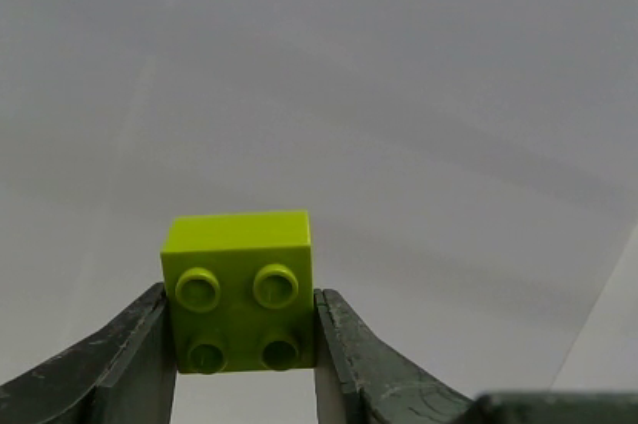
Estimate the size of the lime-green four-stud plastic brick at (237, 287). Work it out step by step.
Actual size ≈ 3.5 cm
Endpoints: (234, 215), (241, 370)
Apparent size = √((241 − 234)² + (370 − 215)²) = 155 px
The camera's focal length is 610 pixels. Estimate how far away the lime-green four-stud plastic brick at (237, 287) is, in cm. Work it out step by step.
Depth = focal length × actual size / apparent size = 610 × 3.5 / 155 = 13.8 cm
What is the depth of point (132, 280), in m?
0.772
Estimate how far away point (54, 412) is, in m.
0.072
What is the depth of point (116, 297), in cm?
77.4
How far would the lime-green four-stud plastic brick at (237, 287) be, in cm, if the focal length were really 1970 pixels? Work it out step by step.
Depth = focal length × actual size / apparent size = 1970 × 3.5 / 155 = 44.5 cm
